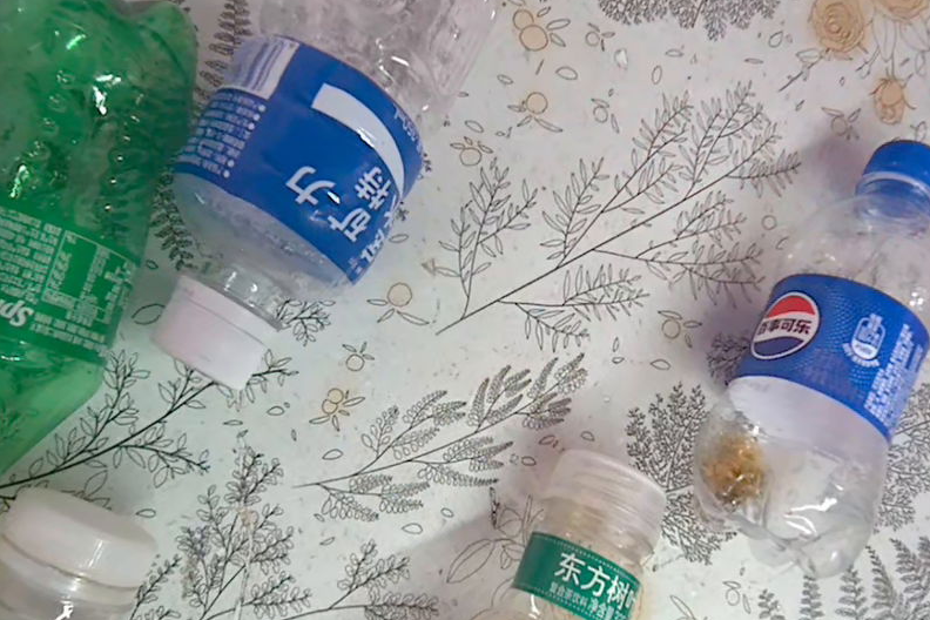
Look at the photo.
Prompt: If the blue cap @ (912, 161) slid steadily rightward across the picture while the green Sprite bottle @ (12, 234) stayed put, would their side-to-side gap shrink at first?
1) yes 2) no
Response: 2

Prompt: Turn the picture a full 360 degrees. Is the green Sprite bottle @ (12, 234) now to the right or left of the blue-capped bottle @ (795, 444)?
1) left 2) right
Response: 1

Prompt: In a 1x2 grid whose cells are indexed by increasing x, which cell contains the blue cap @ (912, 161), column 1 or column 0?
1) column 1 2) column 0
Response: 1

